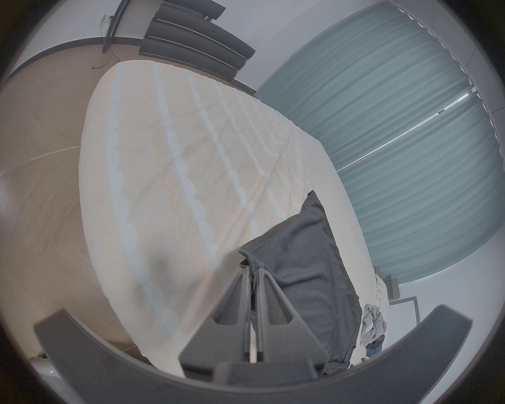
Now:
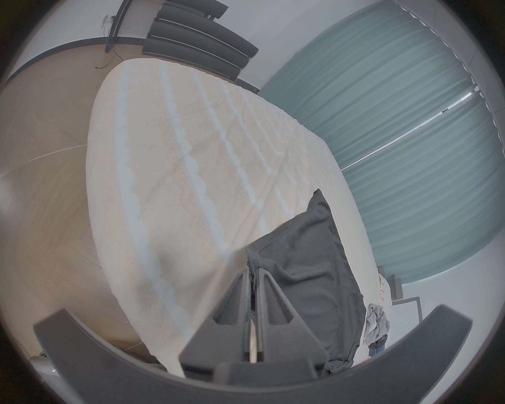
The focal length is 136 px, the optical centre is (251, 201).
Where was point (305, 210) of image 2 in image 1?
[299, 212]
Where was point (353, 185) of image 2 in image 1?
[350, 186]
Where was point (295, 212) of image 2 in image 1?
[288, 214]
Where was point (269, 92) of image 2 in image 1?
[266, 94]
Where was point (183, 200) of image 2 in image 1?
[172, 203]
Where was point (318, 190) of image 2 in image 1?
[312, 192]
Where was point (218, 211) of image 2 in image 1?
[208, 213]
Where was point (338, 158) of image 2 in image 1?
[335, 159]
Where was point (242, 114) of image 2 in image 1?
[236, 115]
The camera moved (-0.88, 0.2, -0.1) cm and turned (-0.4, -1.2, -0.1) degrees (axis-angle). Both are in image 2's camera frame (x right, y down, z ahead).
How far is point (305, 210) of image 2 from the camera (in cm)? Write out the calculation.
In image 1: (299, 212)
Lens distortion: small
Without the rotation = (299, 212) rotated by (0.4, 1.2, 0.1) degrees = (302, 211)
Disparity in x = 302 - 305 = -3 px, too small to triangulate
Depth ≈ 29.1 cm
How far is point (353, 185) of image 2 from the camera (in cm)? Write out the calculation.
In image 1: (350, 186)
Lens distortion: too large to triangulate
Depth ≈ 129.0 cm
